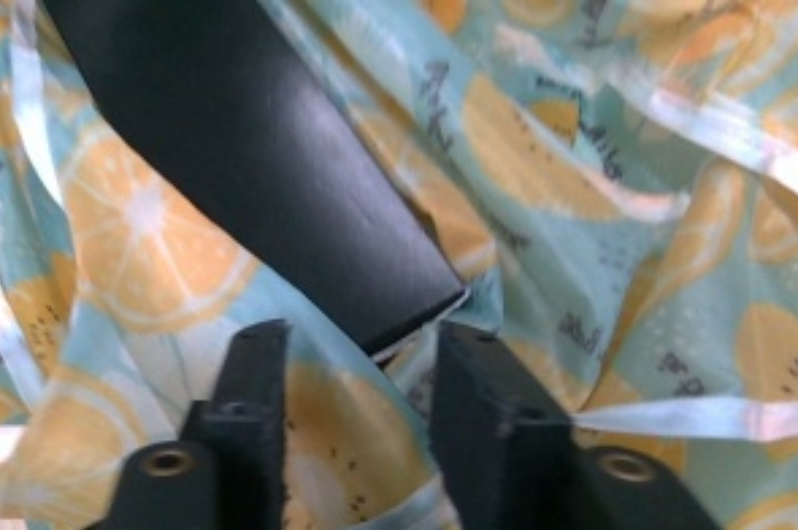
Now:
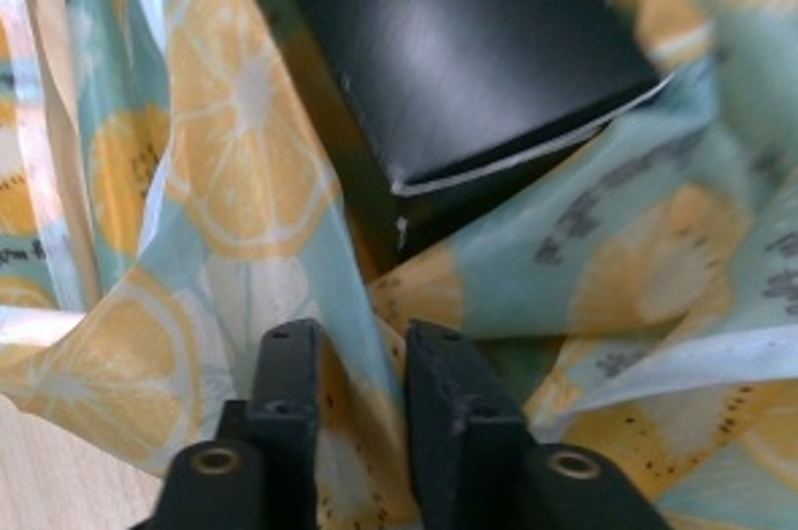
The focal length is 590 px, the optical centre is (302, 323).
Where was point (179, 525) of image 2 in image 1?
on the gripper
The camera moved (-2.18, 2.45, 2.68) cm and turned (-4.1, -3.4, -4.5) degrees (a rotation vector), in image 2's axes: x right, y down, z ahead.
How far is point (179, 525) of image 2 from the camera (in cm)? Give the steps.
Match in image 1: it moves with the camera, so can't triangulate
Estimated depth ≈ 5.9 cm
